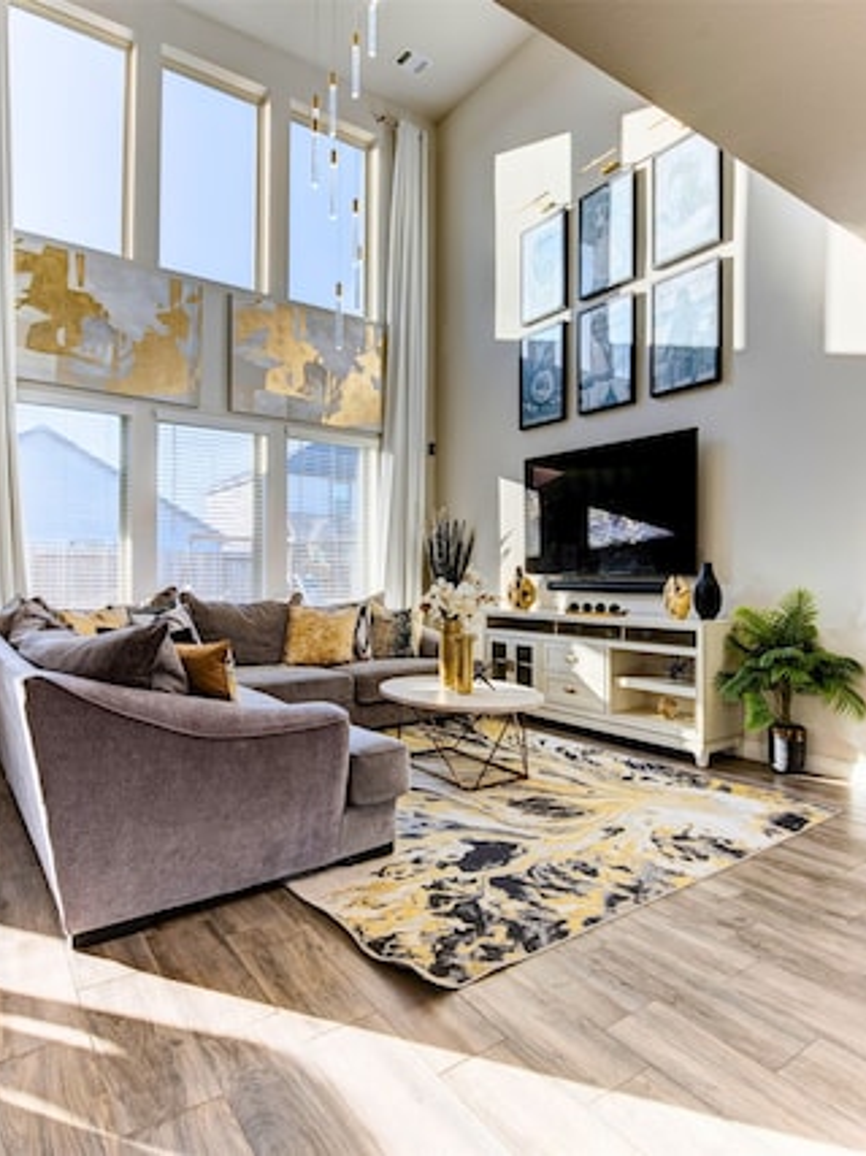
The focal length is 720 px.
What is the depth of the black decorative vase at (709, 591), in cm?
416.4
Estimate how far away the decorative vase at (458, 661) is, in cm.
365.4
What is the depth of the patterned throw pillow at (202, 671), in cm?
247.7
